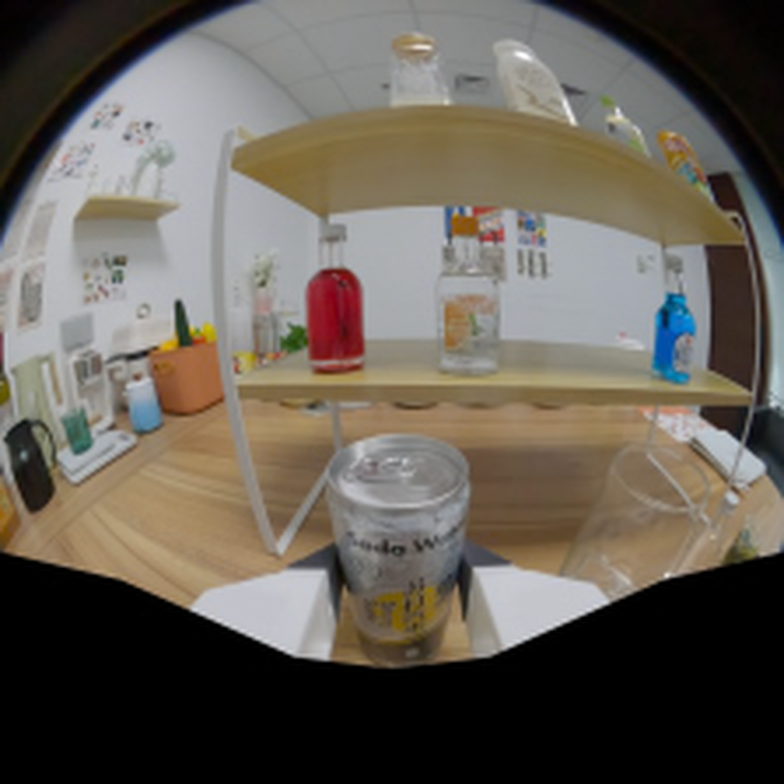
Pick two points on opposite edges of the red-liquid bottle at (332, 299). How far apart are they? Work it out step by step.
Physical size ~ 3.3 cm
Edge pixels: (309, 299), (362, 299)
Apparent size = 362 - 309 = 53 px
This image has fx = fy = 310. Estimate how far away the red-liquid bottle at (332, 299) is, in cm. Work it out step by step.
Distance = focal length * physical size / apparent size = 310 * 3.3 / 53 = 19.3 cm
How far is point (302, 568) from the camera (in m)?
0.094
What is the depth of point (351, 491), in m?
0.095
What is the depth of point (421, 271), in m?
1.842
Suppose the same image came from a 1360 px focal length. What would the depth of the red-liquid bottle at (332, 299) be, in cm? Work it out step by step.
Distance = focal length * physical size / apparent size = 1360 * 3.3 / 53 = 84.7 cm
